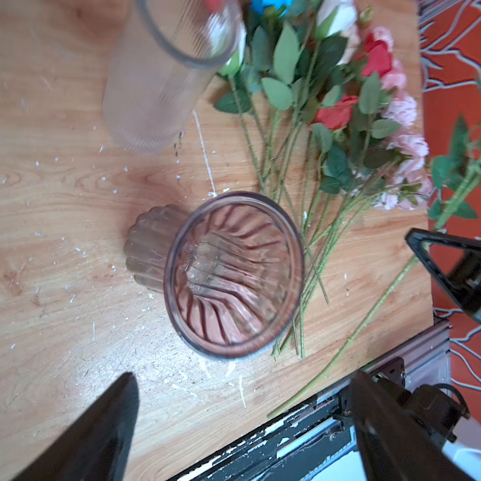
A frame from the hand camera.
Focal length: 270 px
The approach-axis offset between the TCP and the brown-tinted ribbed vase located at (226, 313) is 0.082 m.
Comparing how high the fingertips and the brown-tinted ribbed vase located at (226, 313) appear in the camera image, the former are lower.
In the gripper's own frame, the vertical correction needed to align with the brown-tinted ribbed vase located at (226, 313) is 0.044 m down.
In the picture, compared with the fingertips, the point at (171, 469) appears lower.
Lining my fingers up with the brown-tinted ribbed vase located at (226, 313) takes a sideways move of 0.009 m to the left.
